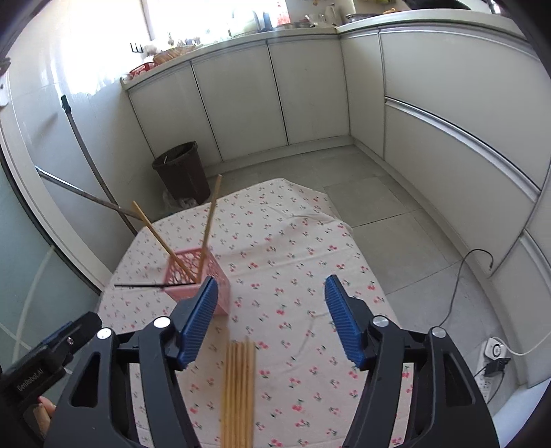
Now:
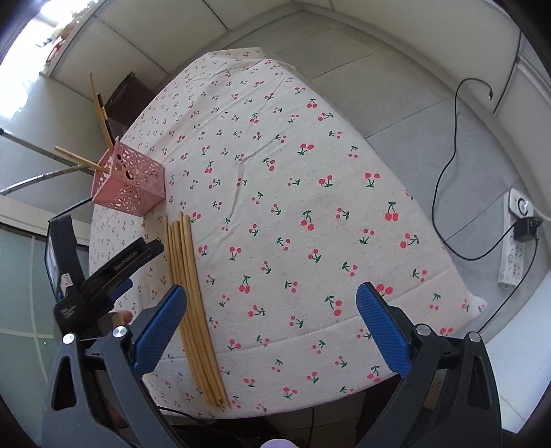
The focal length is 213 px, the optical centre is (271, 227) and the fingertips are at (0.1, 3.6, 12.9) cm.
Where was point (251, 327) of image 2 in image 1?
[295, 433]
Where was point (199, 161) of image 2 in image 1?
[272, 300]
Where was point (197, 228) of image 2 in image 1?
[262, 355]
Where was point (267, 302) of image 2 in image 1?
[313, 418]
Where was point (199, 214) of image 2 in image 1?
[266, 345]
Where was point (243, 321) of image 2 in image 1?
[289, 427]
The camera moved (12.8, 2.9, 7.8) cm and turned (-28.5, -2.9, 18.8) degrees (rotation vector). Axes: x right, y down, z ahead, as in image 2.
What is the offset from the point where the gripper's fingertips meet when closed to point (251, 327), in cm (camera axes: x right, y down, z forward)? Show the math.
In image 1: (295, 433)
Lens distortion: too large to triangulate
Depth: about 19.2 cm
Right of the camera: about -2.0 cm
Down from the camera: about 9.7 cm
Offset = (right, down, depth) - fingertips = (-2.0, 9.7, 19.2) - (0.1, 3.6, 12.9) = (-2.1, 6.1, 6.3) cm
Between the fingers? no
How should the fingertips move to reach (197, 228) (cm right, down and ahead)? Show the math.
In image 1: (262, 355)
Lens distortion: too large to triangulate
Depth: about 24.6 cm
Right of the camera: about -9.0 cm
Down from the camera: about 0.1 cm
Offset = (right, down, depth) - fingertips = (-9.0, 0.1, 24.6) - (0.1, 3.6, 12.9) = (-9.1, -3.5, 11.7) cm
Between the fingers? no
